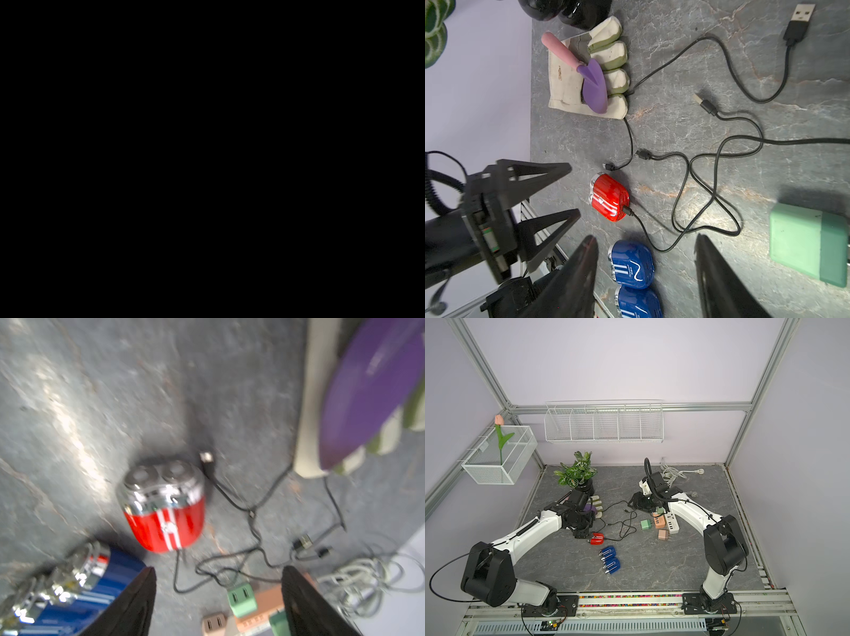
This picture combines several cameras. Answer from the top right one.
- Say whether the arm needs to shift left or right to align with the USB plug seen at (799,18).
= right
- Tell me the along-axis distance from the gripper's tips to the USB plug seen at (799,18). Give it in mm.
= 123
